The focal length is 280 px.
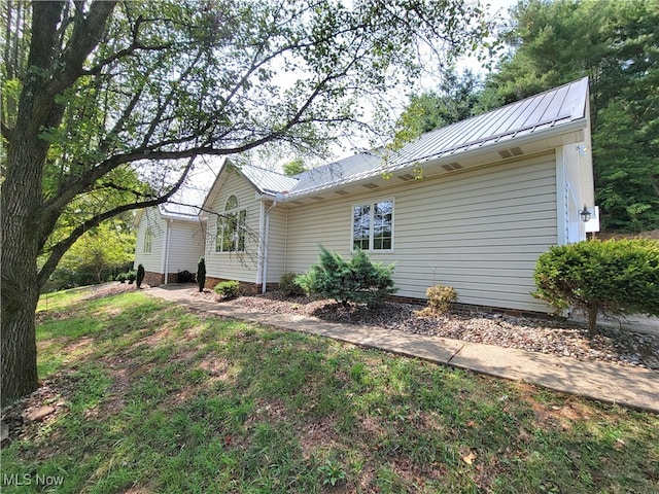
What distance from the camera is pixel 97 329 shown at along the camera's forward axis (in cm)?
668

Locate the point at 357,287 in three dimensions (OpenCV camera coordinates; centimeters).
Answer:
(60, 87, 593)

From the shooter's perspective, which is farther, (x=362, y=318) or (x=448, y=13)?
(x=362, y=318)

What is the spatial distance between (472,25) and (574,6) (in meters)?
22.4

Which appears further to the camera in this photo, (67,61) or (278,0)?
(278,0)

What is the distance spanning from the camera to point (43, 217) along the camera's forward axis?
3.54m

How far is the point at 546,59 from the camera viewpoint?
16578 mm

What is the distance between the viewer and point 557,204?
495 cm

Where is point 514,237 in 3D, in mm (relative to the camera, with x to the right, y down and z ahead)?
(3610, -191, 5426)

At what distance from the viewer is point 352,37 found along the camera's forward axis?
416cm

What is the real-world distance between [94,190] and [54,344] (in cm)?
362

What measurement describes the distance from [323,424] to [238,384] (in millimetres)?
1351

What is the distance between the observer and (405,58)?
4285 millimetres

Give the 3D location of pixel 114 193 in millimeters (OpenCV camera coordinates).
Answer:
(-4094, -1011, 5297)

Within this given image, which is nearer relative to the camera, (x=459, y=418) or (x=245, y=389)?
(x=459, y=418)

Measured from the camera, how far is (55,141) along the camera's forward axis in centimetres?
338

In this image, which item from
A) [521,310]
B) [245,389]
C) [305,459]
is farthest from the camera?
[521,310]

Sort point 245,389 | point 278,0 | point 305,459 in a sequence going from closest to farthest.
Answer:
1. point 305,459
2. point 245,389
3. point 278,0

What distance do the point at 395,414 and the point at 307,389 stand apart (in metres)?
1.01

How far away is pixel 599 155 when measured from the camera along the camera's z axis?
1728cm

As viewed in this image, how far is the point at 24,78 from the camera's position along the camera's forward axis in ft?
11.5

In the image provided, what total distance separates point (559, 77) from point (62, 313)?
26478 mm

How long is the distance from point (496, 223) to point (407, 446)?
4894 millimetres
